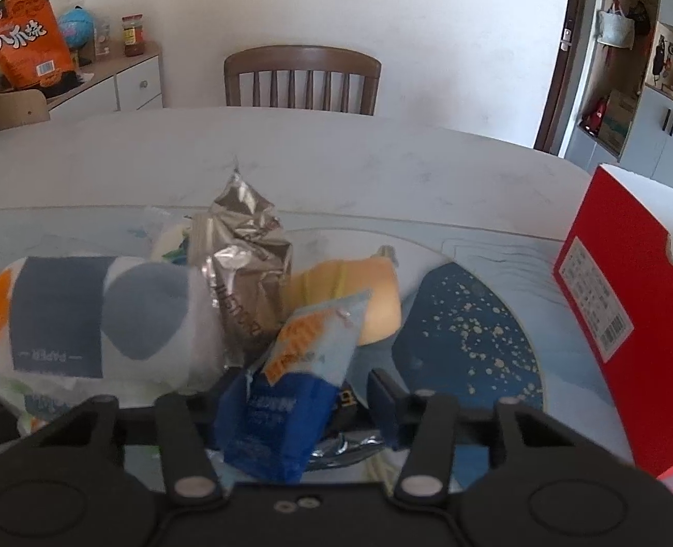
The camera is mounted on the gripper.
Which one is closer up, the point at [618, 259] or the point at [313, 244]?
The point at [618, 259].
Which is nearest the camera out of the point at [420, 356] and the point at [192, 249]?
The point at [192, 249].
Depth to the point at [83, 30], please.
About 81.9 cm.
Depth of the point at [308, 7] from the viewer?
About 94.6 cm.
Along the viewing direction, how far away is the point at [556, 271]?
About 29.9 cm.
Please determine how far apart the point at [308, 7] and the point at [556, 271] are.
About 105.4 cm.
